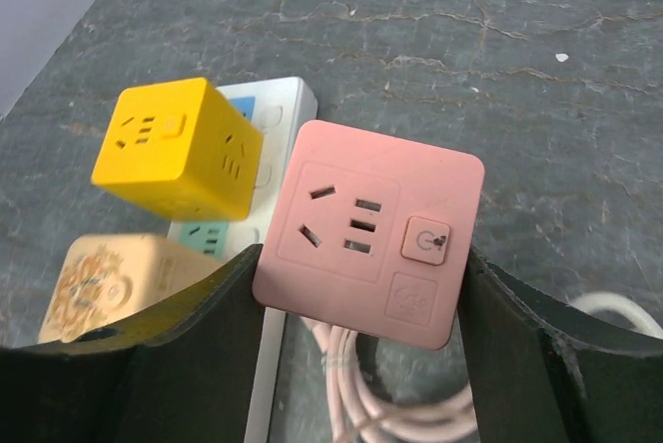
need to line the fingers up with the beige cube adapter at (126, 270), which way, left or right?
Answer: Left
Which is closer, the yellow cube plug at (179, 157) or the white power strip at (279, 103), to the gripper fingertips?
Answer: The yellow cube plug
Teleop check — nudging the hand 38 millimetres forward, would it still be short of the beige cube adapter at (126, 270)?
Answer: Nope
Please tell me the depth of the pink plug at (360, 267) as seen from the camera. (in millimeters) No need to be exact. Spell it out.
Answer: One hundred twenty-three millimetres
